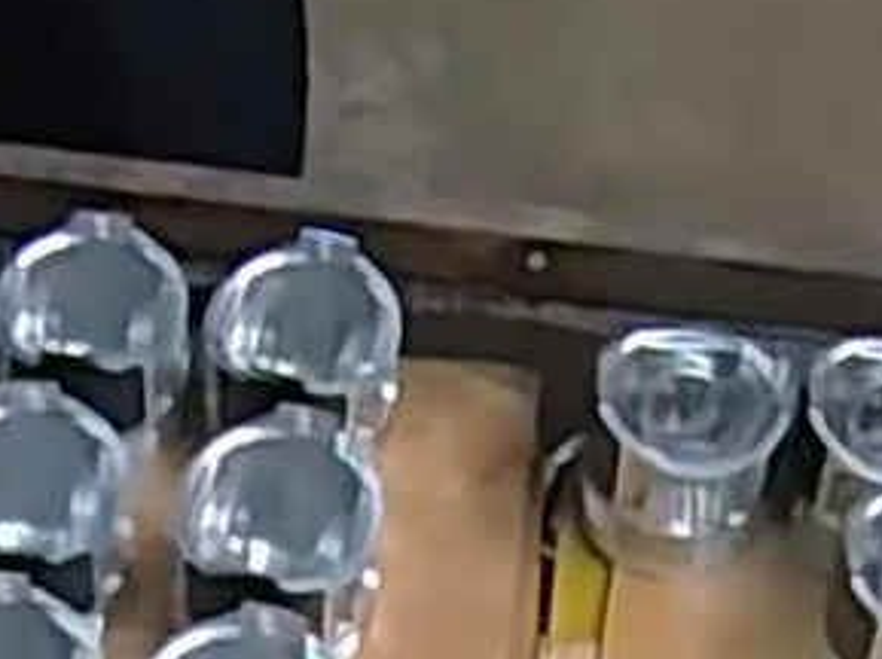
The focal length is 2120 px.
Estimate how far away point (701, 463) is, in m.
0.892
